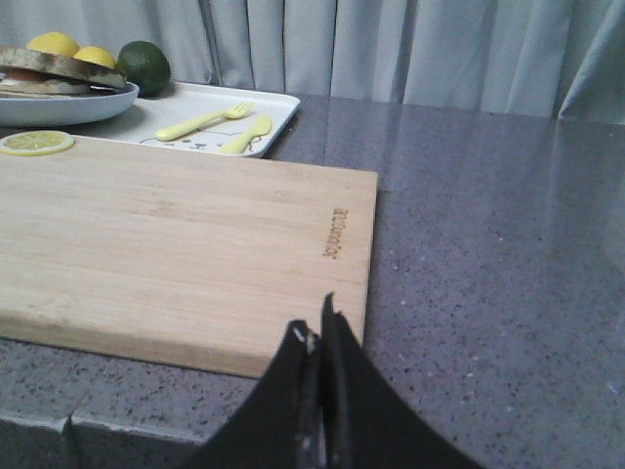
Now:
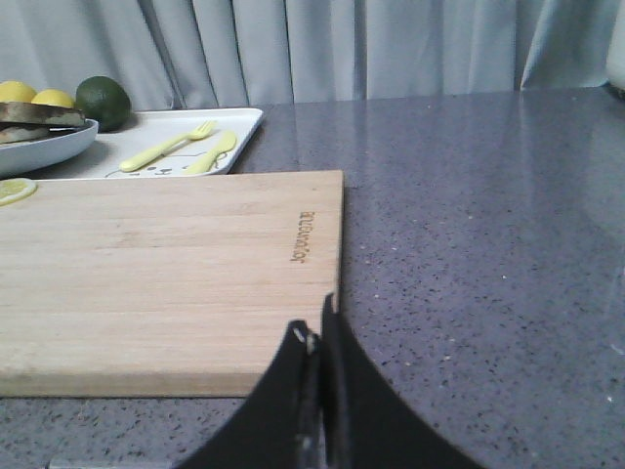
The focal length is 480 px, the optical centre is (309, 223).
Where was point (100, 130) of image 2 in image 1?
[139, 95]
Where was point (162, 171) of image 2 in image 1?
[197, 145]
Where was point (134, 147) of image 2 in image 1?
[171, 116]
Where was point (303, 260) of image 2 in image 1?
[334, 256]
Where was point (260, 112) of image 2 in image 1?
[297, 101]
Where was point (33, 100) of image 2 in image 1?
[76, 54]
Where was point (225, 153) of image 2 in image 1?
[259, 137]
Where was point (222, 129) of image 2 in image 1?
[258, 112]
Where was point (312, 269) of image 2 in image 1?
[343, 266]
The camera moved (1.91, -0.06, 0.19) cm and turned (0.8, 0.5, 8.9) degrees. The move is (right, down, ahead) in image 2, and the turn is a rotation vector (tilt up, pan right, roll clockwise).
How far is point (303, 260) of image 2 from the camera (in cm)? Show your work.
Same point in image 1: (334, 256)
Lens distortion: small
Corrected for the turn = (334, 256) rotated by (-0.8, -0.5, -8.9) degrees = (335, 259)
Shift in x = 335 - 303 = 32 px
Pixels from centre = 335 - 309 = 26 px
Depth = (focal length · move right - pixels from centre · move ahead) / shift = (480 · 1.91 - 26 · 0.19) / 32 = (916.8 - 4.94) / 32 = 911.86 / 32 = 28.5 cm
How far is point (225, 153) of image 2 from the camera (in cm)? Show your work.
Same point in image 1: (259, 137)
Lens distortion: small
Corrected for the turn = (259, 137) rotated by (-0.8, -0.5, -8.9) degrees = (243, 153)
Shift in x = 243 - 225 = 18 px
Pixels from centre = 243 - 309 = -66 px
Depth = (focal length · move right - pixels from centre · move ahead) / shift = (480 · 1.91 - (-66) · 0.19) / 18 = (916.8 - (-12.54)) / 18 = 929.34 / 18 = 51.6 cm
